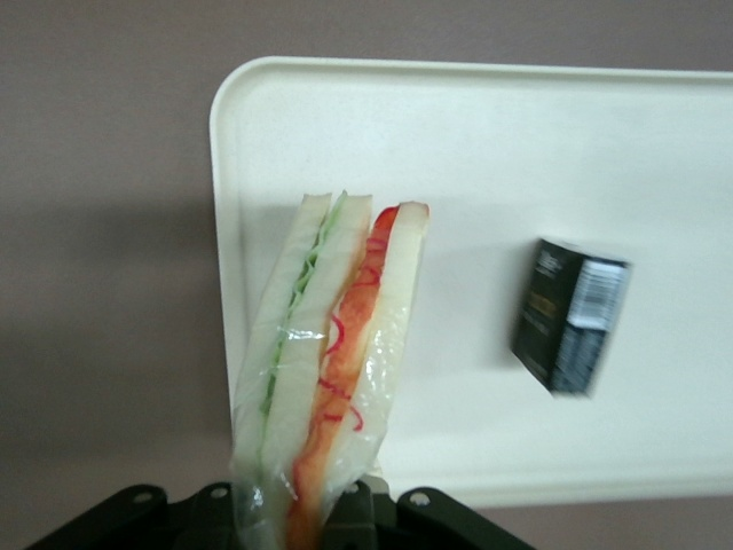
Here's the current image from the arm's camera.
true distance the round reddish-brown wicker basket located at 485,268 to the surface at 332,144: no round reddish-brown wicker basket visible
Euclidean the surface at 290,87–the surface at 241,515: 20.2 centimetres
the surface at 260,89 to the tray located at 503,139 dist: 13.4 centimetres
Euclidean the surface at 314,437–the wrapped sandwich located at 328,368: 1.8 centimetres
